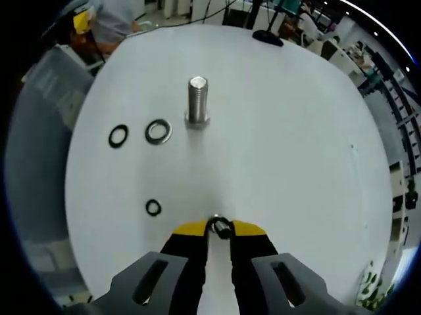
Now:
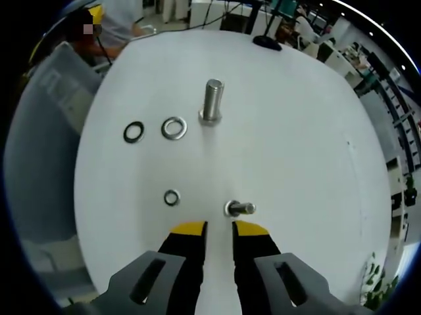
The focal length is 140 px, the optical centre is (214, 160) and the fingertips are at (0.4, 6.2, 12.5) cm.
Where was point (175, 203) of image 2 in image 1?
[157, 213]
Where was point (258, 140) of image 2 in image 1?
[252, 144]
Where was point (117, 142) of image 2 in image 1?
[103, 146]
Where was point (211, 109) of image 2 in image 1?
[197, 111]
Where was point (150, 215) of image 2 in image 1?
[134, 224]
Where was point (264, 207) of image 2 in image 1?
[259, 213]
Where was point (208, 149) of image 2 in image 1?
[195, 154]
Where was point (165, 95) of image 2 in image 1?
[153, 96]
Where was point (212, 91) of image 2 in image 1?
[196, 92]
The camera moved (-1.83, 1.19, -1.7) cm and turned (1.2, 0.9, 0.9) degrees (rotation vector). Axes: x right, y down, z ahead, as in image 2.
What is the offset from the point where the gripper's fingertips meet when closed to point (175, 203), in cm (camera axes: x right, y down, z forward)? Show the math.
In image 1: (157, 213)
Lens distortion: too large to triangulate
Depth by eye ~ 14.8 cm
Right of the camera ~ -4.5 cm
Down from the camera ~ 4.9 cm
Offset = (right, down, depth) - fingertips = (-4.5, 4.9, 14.8) - (0.4, 6.2, 12.5) = (-4.9, -1.3, 2.3) cm
Between the fingers? no
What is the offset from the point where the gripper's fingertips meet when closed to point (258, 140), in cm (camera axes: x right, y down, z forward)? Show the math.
In image 1: (252, 144)
Lens distortion: small
With the camera's turn undone = (252, 144) rotated by (-1.2, -0.9, -0.9) degrees = (249, 146)
Shift in x = 249 - 258 = -9 px, too small to triangulate
Depth by eye ~ 19.0 cm
Right of the camera ~ 6.1 cm
Down from the camera ~ -2.8 cm
Offset = (right, down, depth) - fingertips = (6.1, -2.8, 19.0) - (0.4, 6.2, 12.5) = (5.7, -9.0, 6.5) cm
Between the fingers? no
